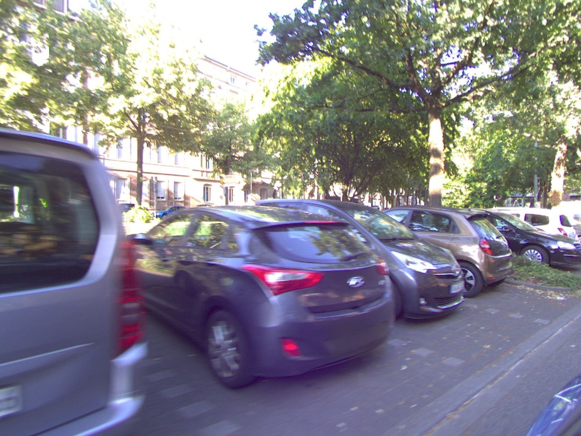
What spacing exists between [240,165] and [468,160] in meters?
23.5

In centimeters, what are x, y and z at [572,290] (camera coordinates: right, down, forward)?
(535, 132, 745)

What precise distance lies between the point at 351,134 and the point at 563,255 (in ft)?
36.8

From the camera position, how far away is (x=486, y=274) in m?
6.55

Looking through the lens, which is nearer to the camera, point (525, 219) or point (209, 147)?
point (525, 219)

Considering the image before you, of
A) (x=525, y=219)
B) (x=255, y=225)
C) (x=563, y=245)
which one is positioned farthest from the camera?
(x=525, y=219)

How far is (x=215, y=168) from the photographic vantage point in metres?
40.2

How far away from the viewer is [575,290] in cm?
742

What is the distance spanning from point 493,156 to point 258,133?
30602mm

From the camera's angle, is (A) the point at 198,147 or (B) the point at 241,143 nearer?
(B) the point at 241,143

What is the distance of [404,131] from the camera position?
14928 millimetres

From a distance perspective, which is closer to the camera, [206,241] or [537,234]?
[206,241]

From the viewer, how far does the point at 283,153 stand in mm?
16890

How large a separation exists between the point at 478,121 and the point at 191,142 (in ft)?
66.6

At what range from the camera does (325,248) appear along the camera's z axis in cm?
391

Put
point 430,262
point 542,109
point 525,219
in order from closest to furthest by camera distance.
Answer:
point 430,262, point 525,219, point 542,109

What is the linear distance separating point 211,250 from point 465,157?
43.1 metres

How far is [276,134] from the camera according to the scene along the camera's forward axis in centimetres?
1717

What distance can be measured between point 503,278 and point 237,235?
21.2 ft

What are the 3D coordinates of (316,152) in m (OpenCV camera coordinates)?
(1.03, -2.63, 15.43)

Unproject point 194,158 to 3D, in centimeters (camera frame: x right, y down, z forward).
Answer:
(-1118, -660, 4228)

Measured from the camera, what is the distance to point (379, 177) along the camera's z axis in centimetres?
2148

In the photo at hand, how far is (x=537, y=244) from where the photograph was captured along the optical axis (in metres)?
10.1
